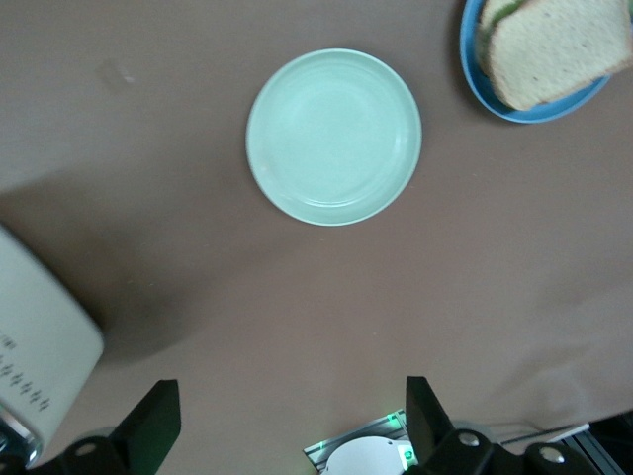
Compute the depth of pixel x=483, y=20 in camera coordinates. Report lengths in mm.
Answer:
Roughly 410 mm.
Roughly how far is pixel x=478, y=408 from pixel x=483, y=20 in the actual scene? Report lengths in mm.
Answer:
Roughly 623 mm.
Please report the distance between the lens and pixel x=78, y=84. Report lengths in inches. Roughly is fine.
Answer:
Roughly 16 in.
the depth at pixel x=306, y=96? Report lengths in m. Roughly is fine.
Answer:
Roughly 0.43 m.
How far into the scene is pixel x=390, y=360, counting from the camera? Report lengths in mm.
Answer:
Roughly 620 mm.
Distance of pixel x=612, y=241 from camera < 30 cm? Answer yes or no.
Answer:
No.
